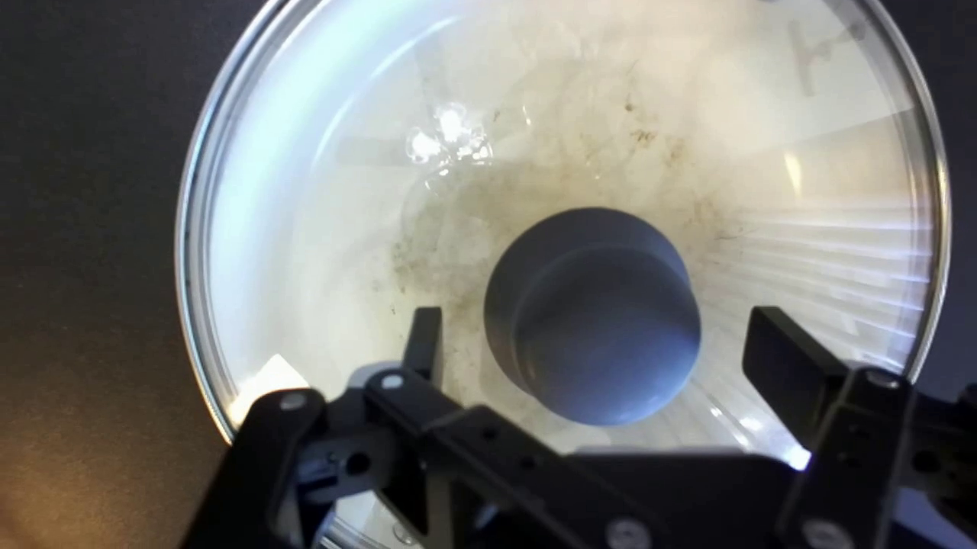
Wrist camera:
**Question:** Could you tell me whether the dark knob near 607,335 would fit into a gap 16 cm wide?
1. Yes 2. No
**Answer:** 1

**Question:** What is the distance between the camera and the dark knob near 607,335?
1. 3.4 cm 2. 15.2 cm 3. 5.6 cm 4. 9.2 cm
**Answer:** 2

